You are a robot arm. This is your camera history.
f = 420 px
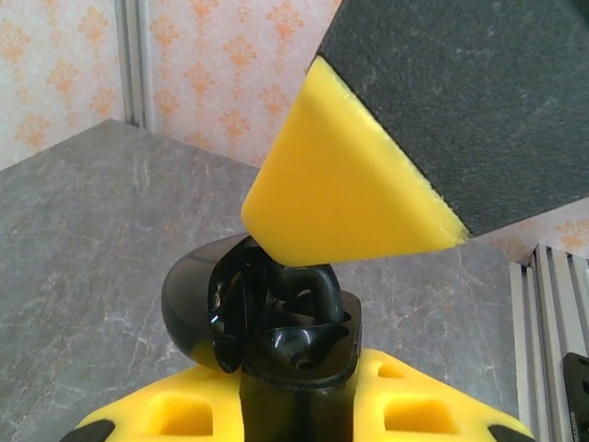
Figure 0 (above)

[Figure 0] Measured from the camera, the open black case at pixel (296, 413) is 66 mm away.
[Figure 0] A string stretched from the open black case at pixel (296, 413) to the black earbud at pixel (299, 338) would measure 16 mm.
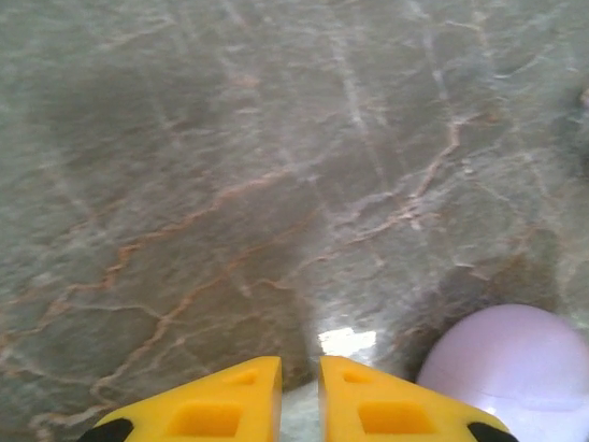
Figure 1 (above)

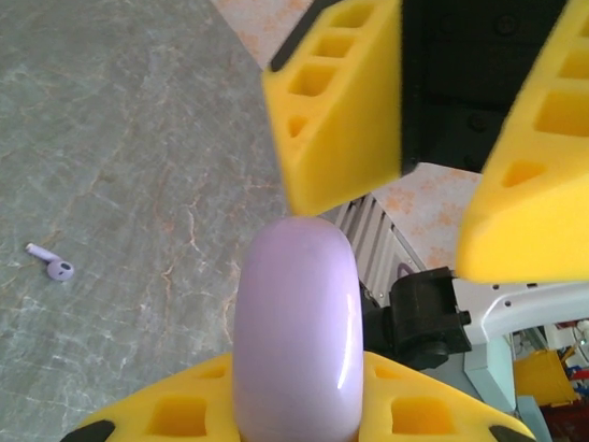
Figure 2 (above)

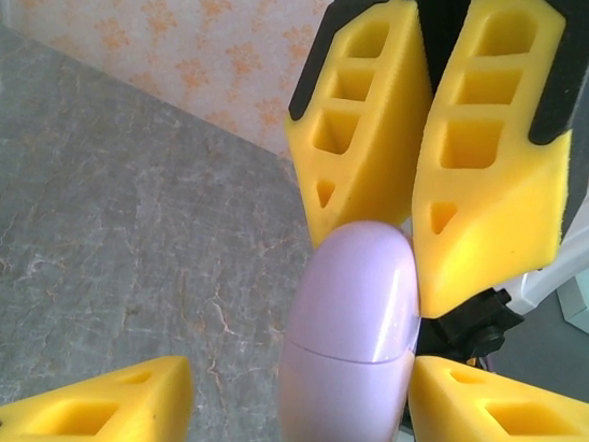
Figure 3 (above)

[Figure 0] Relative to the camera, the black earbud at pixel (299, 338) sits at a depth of 80 mm.
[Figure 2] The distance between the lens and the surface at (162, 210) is 375 mm.
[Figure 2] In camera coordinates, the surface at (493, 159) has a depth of 72 mm.
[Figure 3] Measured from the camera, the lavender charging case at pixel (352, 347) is 71 mm away.
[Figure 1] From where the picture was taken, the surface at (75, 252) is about 76 mm away.
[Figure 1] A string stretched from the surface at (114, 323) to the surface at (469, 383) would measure 76 mm.
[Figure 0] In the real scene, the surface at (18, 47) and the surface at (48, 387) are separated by 452 mm, point to point.
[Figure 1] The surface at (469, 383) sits 93 mm from the camera.
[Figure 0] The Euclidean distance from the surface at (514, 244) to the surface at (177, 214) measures 514 mm.
